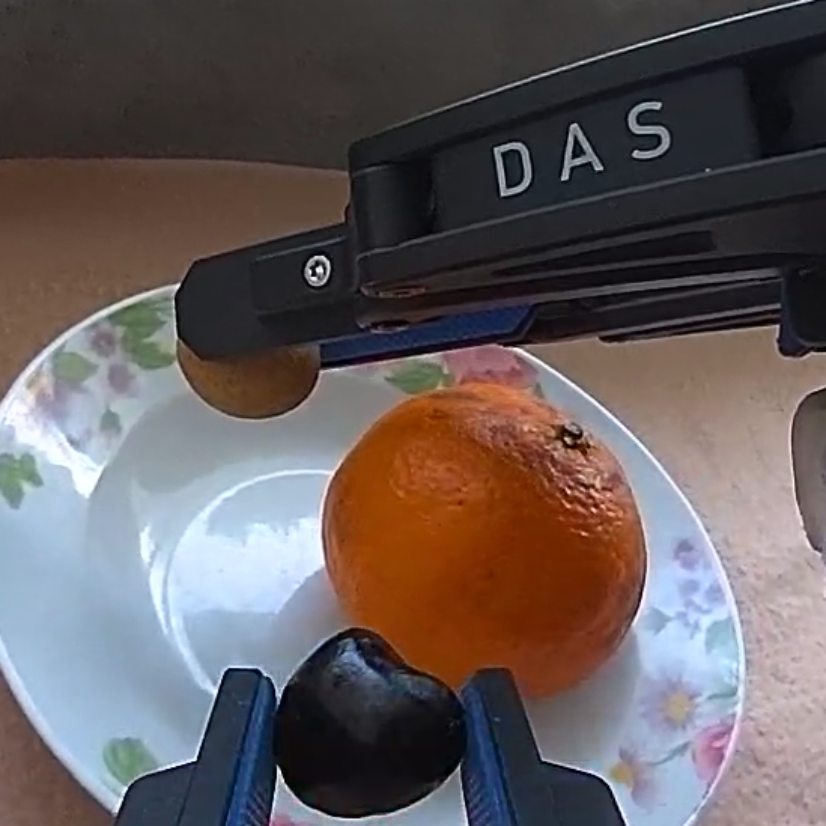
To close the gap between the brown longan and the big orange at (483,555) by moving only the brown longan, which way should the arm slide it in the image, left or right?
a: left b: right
b

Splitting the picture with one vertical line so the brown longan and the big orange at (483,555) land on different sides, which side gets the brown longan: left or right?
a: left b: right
a

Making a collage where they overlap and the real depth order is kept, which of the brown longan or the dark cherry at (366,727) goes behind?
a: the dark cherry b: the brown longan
b

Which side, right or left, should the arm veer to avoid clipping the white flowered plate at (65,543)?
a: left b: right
b

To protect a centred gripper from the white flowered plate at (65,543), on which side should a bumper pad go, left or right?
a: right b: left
b

